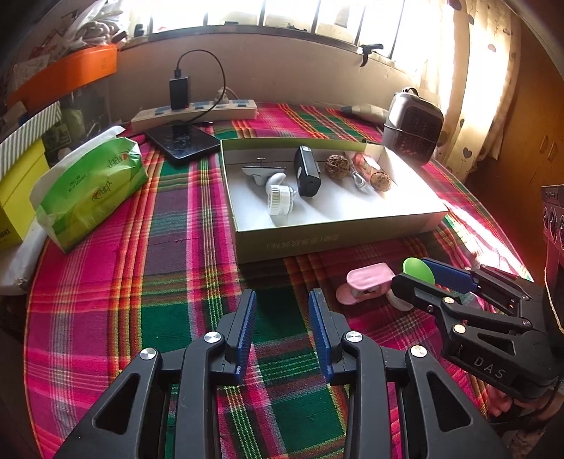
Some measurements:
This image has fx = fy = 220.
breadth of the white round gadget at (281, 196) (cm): 2.3
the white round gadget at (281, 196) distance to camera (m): 0.183
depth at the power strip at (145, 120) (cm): 30.8
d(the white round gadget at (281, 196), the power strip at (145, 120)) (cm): 34.6
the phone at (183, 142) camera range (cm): 26.8
